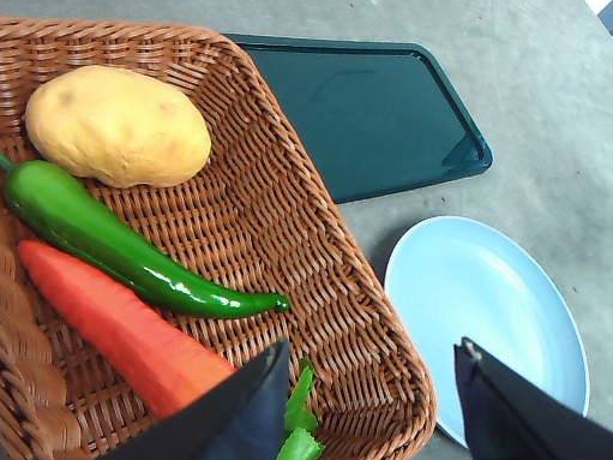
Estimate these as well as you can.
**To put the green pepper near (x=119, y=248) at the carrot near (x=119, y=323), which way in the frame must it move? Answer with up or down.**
down

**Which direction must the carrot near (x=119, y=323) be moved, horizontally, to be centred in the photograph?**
right

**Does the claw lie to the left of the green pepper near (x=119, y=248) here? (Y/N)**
N

